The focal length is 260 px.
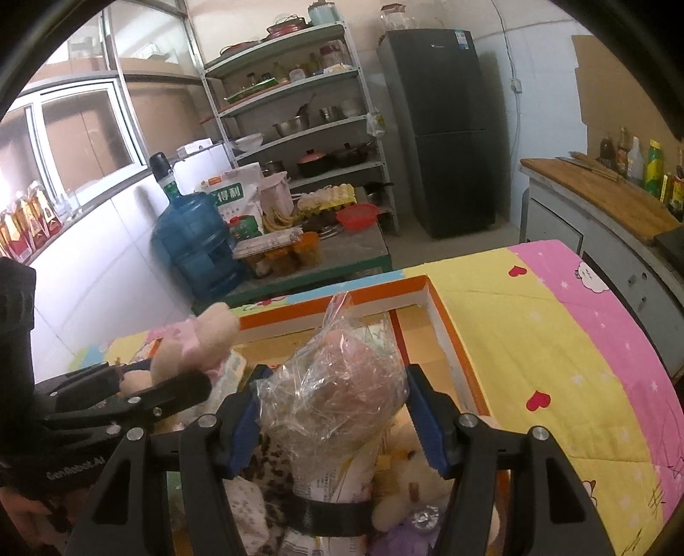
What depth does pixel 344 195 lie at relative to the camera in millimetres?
1248

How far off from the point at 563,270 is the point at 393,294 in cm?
19.6

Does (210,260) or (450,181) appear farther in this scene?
(450,181)

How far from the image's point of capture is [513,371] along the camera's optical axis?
15.3cm

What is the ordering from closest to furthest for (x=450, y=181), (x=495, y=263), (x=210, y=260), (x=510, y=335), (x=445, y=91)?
(x=510, y=335), (x=495, y=263), (x=210, y=260), (x=445, y=91), (x=450, y=181)

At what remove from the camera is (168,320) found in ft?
2.68

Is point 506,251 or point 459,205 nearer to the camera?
point 506,251

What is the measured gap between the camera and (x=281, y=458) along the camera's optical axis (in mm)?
124

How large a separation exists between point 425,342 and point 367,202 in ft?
3.76

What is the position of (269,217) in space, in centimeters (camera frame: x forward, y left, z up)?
(124.4, 34.6, 40.6)

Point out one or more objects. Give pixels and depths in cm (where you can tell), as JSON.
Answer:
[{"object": "bunny", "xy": [192, 347], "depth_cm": 12.6}, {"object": "bright cartoon cloth", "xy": [555, 342], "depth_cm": 15.3}, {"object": "clear plastic bag", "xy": [337, 384]}]

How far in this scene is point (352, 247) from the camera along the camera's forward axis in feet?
3.04

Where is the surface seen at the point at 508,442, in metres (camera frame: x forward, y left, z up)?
(0.061, -0.054, -0.046)

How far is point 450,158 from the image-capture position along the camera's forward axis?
4.576 ft

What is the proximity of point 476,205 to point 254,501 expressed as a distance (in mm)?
1981

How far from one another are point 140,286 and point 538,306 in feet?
3.27

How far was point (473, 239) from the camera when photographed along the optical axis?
1671 millimetres

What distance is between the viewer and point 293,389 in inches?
3.65
